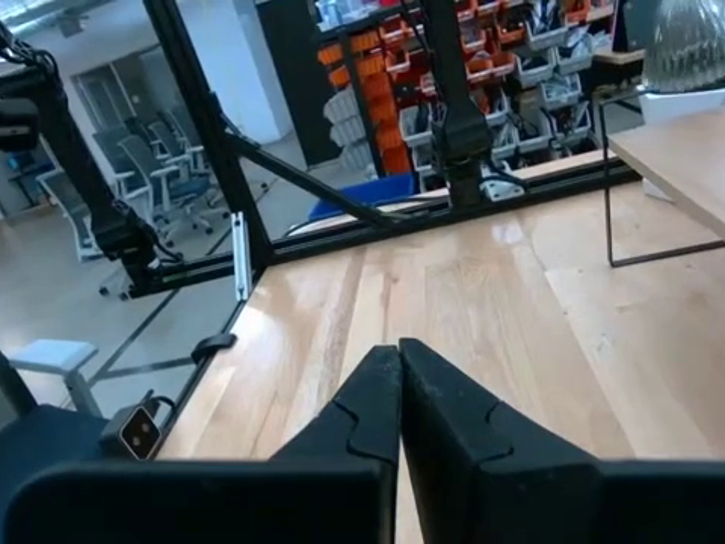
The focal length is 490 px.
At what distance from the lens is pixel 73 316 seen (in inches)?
128.87

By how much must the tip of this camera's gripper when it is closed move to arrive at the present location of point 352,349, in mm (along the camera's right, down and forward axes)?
(-19, 69, 441)

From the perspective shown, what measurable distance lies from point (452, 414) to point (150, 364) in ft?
9.231

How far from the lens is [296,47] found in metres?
5.089

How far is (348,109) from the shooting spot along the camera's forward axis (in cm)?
302.6

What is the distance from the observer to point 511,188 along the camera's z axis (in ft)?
2.585

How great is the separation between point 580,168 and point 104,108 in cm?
488.2

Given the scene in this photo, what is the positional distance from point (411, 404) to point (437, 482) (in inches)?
0.59

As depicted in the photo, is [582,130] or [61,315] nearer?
[582,130]

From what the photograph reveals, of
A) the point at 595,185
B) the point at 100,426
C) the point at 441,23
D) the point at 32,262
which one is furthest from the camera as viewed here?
the point at 32,262

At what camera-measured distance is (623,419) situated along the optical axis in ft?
1.192

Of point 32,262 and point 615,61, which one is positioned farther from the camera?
point 32,262

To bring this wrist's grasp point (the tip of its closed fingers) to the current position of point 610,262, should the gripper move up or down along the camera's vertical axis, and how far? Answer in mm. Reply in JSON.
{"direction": "up", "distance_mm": 30}

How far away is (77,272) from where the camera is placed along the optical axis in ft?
13.087

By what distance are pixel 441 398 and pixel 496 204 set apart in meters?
0.737

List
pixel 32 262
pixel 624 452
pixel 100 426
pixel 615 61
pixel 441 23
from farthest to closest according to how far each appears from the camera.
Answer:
1. pixel 32 262
2. pixel 615 61
3. pixel 100 426
4. pixel 441 23
5. pixel 624 452

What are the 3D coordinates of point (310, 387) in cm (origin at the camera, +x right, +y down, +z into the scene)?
(-5.5, 12.1, 50.9)

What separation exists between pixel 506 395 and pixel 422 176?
221.8 centimetres

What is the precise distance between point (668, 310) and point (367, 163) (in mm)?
2833

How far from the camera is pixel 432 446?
0.076 m

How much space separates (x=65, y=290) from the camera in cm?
372.6

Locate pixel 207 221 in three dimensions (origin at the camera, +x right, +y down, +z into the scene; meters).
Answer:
(-1.543, -0.503, 4.806)

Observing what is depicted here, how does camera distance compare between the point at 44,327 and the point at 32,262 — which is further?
the point at 32,262

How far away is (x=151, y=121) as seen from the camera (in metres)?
4.650

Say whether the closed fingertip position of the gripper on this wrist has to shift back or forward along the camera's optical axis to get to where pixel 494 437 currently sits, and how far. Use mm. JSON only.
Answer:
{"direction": "back", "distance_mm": 47}

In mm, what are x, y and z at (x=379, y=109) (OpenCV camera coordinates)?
(102, -963, 2895)

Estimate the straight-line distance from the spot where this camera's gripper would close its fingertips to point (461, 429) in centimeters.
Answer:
4.5
